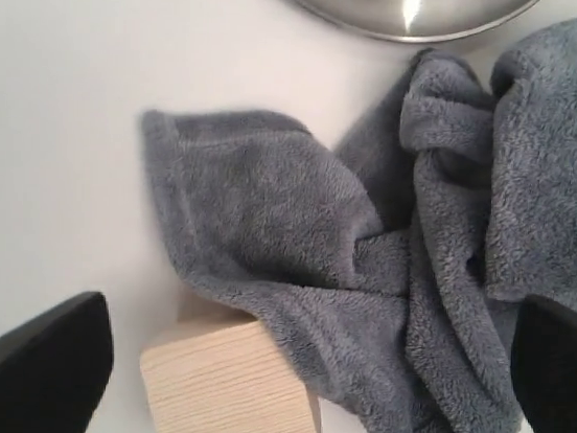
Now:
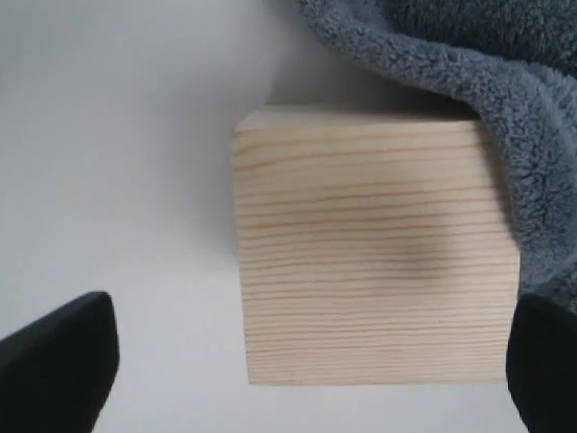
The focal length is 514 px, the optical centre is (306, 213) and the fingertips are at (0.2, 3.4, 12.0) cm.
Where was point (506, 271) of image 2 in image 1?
[299, 395]
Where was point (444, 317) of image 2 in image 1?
[275, 430]
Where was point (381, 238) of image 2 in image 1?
[229, 392]
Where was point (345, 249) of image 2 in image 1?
[212, 402]
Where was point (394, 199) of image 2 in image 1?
[230, 369]
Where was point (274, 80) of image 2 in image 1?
[180, 301]
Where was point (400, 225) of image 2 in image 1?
[237, 382]
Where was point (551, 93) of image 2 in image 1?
[292, 299]
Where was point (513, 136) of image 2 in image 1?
[271, 326]
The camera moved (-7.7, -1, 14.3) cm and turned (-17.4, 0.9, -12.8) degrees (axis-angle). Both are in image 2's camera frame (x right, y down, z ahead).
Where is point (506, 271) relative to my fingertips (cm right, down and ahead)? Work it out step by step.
Same point in image 1: (299, 395)
Lens distortion: small
With the camera's turn undone = (299, 395) rotated by (17.4, -0.9, 12.8) degrees = (270, 227)
Disparity in x = 270 - 506 = -236 px
Pixels from centre = 270 - 306 = -36 px
Depth = (focal length * move right - pixels from centre * move ahead) / disparity = (514 * (-7.7) - (-36) * 14.3) / (-236) = (-3957.8 - (-514.8)) / (-236) = -3443 / (-236) = 14.6 cm
Right of the camera = (x - centre x) * depth / focal length = (506 - 306) * 14.6 / 514 = 5.7 cm
Down from the camera = (y - centre y) * depth / focal length = (271 - 213) * 14.6 / 514 = 1.6 cm
From the fingertips = (right, down, depth) - fingertips = (5.7, 1.6, 14.6) - (0.2, 3.4, 12.0) = (5.5, -1.8, 2.6) cm
Would closing now pinch that exact spot? no
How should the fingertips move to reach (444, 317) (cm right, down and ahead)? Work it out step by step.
Same point in image 1: (275, 430)
Lens distortion: small
With the camera's turn undone = (275, 430) rotated by (17.4, -0.9, 12.8) degrees = (242, 252)
Disparity in x = 242 - 444 = -202 px
Pixels from centre = 242 - 306 = -64 px
Depth = (focal length * move right - pixels from centre * move ahead) / disparity = (514 * (-7.7) - (-64) * 14.3) / (-202) = (-3957.8 - (-915.2)) / (-202) = -3042.6 / (-202) = 15.1 cm
Right of the camera = (x - centre x) * depth / focal length = (444 - 306) * 15.1 / 514 = 4.1 cm
Down from the camera = (y - centre y) * depth / focal length = (317 - 213) * 15.1 / 514 = 3.1 cm
From the fingertips = (right, down, depth) - fingertips = (4.1, 3.1, 15.1) - (0.2, 3.4, 12.0) = (3.9, -0.3, 3.1) cm
Would closing now pinch that exact spot? no
